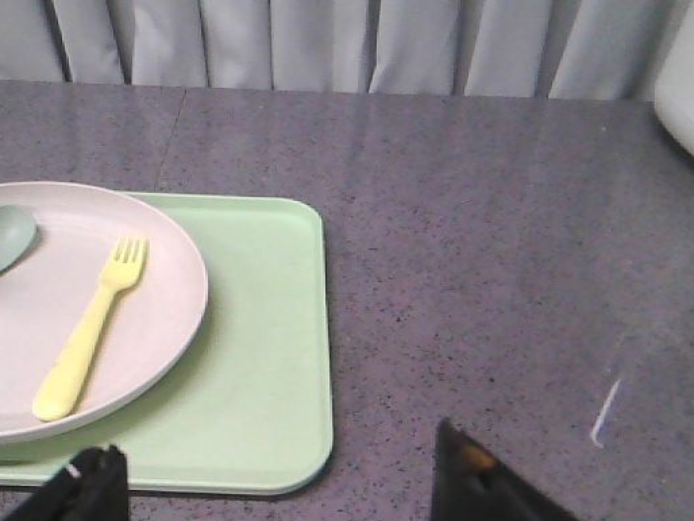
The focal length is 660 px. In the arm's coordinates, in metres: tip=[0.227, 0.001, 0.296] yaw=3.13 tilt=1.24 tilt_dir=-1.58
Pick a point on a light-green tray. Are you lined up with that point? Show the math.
Light-green tray: pixel (235, 421)
Where the gripper would land if it went straight down: below the picture
Gap right in the picture ≈ -0.022 m
Gap up in the picture ≈ 0.171 m
Picture right, in the arm's axes = (cos(yaw), sin(yaw)) = (cos(3.13), sin(3.13)) = (-1.000, 0.012)
Picture up, in the arm's axes = (-sin(yaw), cos(yaw)) = (-0.012, -1.000)
Move = gap right * picture right + gap up * picture up = -0.022 * (-1.000, 0.012) + 0.171 * (-0.012, -1.000) = (0.020, -0.171) m
New position = tip + move = (0.227, 0.001) + (0.020, -0.171) = (0.247, -0.170) m
Distance to move = sqrt(0.020^2 + (-0.171)^2) = 0.172 m
Lined up (within 0.02 m)? 0.172 >= 0.02, so no
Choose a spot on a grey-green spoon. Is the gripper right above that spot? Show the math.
Grey-green spoon: pixel (2, 236)
Where the gripper would land if it went straight down: below the picture
Gap right in the picture ≈ -0.194 m
Gap up in the picture ≈ 0.334 m
Picture right, in the arm's axes = (cos(yaw), sin(yaw)) = (cos(3.13), sin(3.13)) = (-1.000, 0.012)
Picture up, in the arm's axes = (-sin(yaw), cos(yaw)) = (-0.012, -1.000)
Move = gap right * picture right + gap up * picture up = -0.194 * (-1.000, 0.012) + 0.334 * (-0.012, -1.000) = (0.190, -0.336) m
New position = tip + move = (0.227, 0.001) + (0.190, -0.336) = (0.417, -0.335) m
Distance to move = sqrt(0.190^2 + (-0.336)^2) = 0.386 m
Lined up (within 0.02 m)? 0.386 >= 0.02, so no
